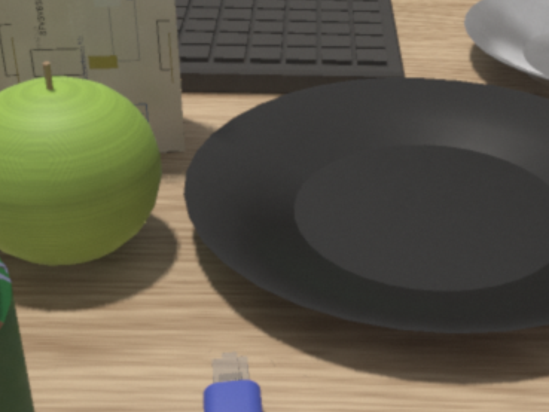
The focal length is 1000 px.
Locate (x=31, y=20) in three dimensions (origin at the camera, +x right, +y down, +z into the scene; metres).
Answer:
(-0.101, -0.079, 0.442)

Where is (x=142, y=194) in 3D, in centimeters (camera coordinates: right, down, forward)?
(-4.9, -0.5, 38.4)

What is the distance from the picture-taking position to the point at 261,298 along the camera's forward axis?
38.3cm

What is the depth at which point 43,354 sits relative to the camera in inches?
14.14

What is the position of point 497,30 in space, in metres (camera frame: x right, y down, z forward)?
(0.133, -0.105, 0.584)

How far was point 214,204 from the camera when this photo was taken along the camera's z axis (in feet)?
1.347

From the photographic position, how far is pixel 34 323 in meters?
0.374

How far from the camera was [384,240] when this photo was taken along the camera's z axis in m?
0.408

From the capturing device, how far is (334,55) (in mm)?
539

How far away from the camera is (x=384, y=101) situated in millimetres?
496

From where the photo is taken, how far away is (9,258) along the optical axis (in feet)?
1.346

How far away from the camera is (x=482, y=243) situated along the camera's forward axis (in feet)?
1.327
